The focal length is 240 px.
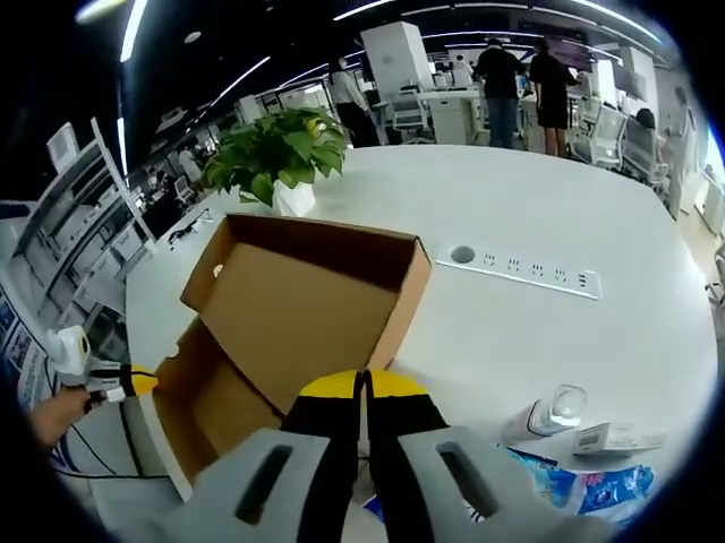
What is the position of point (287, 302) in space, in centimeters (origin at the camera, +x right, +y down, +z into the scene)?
(-7.2, 3.4, 21.8)

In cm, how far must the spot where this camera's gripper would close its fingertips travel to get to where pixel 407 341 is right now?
17.2

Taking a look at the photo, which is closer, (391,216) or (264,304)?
(264,304)

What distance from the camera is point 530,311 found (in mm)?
258

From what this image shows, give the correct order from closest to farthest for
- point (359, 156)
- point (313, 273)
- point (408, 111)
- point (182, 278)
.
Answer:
point (313, 273) → point (182, 278) → point (359, 156) → point (408, 111)

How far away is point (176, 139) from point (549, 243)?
23.430 ft

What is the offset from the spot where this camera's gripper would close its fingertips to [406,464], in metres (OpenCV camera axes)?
(0.000, -0.003, -0.081)

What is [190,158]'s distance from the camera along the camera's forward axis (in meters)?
4.35

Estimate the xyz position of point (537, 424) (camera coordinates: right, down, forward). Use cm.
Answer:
(12.2, 11.1, 10.5)

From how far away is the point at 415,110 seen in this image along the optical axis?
246.3cm

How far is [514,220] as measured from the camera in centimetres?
39.0

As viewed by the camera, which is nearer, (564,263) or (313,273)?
(313,273)

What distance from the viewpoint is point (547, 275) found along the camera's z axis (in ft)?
0.93

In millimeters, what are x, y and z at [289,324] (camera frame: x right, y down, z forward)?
(-67, 52, 205)

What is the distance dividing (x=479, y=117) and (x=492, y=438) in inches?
126.45

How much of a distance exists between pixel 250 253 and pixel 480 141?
10.325 feet

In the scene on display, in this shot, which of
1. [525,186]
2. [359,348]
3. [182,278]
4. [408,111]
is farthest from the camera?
[408,111]

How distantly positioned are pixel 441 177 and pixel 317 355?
0.57m

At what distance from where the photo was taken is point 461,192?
1.650 ft

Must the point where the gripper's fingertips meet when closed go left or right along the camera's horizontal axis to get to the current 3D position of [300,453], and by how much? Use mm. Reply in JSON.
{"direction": "left", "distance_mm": 29}

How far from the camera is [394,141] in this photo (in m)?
3.21

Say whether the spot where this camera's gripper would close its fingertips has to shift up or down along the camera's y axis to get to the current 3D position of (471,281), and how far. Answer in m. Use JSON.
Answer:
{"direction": "up", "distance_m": 0.035}

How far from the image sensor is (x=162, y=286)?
618mm

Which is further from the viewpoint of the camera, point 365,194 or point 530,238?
point 365,194

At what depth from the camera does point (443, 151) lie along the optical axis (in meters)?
0.73

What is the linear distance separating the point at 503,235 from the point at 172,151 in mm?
6923

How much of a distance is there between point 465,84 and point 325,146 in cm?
496.4
